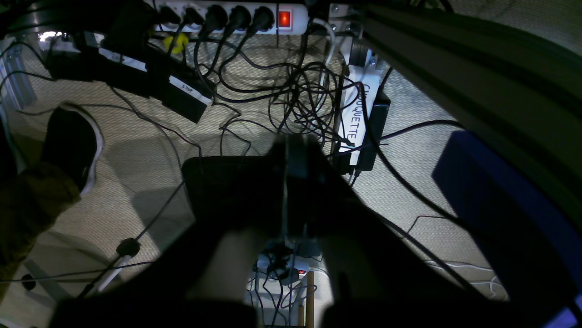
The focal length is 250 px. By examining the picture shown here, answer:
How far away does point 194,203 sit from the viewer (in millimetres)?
797

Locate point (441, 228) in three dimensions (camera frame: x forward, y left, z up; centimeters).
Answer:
(90.0, -53.3, -22.4)

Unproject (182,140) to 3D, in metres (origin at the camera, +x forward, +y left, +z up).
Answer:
(0.685, 0.316, 0.074)

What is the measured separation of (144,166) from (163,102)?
27.3 cm

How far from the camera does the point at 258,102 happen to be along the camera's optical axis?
62.1 cm

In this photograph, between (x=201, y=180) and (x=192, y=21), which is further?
(x=201, y=180)

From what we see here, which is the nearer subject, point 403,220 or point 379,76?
point 379,76

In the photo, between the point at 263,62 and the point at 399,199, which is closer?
the point at 263,62

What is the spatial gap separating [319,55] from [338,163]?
269mm

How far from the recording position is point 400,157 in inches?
29.00

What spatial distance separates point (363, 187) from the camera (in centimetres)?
80.3

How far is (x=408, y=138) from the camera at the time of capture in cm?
70.3

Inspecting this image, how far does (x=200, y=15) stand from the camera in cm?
41.2

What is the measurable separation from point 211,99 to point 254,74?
0.126 meters

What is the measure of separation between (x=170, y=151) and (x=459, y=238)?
41.35 inches

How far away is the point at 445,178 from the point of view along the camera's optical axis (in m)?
0.176

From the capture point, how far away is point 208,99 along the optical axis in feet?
1.898
